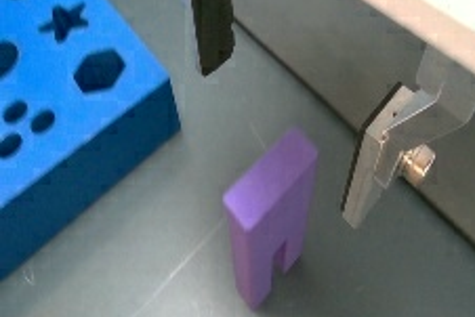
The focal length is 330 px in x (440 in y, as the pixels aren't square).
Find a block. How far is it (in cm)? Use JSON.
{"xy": [265, 210], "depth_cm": 16.5}
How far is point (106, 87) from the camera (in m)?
0.31
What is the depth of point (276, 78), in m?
0.34
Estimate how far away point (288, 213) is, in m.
0.19
